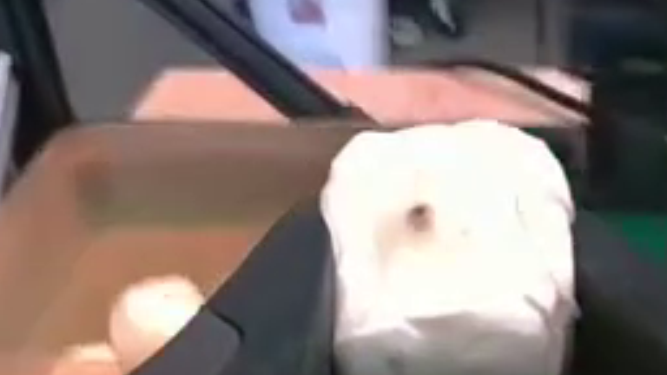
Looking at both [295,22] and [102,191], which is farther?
[295,22]

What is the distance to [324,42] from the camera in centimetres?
230.5

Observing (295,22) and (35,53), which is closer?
(35,53)

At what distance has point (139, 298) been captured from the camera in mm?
386

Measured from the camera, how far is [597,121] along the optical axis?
1.554 ft

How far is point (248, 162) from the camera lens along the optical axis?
48.5cm

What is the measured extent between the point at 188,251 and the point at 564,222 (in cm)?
40.9

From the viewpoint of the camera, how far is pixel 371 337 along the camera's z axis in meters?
0.09

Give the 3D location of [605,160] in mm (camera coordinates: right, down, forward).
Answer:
(156, -16, 478)

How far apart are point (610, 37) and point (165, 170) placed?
0.850 ft

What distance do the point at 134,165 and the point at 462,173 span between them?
1.380 ft

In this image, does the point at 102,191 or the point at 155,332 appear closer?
the point at 155,332

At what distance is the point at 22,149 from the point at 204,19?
153 millimetres

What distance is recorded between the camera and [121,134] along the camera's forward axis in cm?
49.2

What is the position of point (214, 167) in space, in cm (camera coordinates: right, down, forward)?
(-6.7, -1.2, 49.1)

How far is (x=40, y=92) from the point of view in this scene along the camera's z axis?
0.51 m

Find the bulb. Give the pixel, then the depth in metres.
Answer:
(446,266), 0.090 metres

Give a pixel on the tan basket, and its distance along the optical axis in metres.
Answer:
(61,290), 0.470 metres

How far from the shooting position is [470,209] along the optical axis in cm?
9.4
